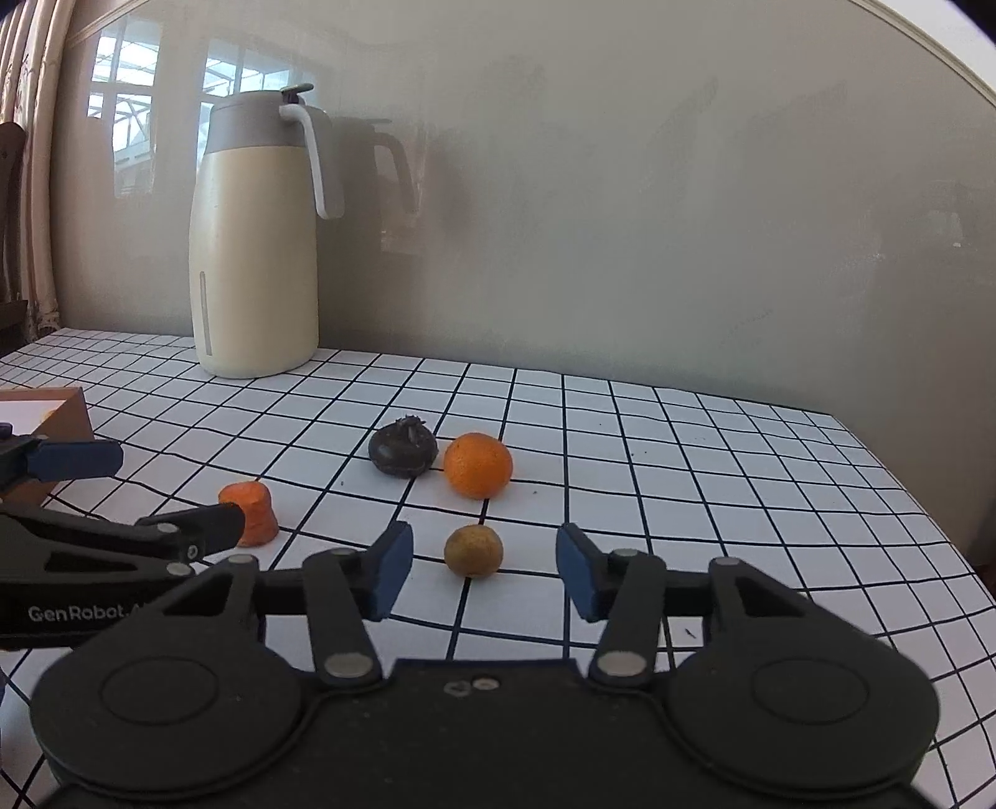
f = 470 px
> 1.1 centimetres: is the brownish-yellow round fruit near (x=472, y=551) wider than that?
Yes
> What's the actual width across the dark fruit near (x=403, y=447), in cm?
4.1 centimetres
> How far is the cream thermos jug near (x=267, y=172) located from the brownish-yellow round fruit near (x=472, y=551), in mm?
357 millimetres
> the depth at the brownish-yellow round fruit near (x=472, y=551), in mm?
204 millimetres
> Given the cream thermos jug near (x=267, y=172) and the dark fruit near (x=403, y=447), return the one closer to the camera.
The dark fruit
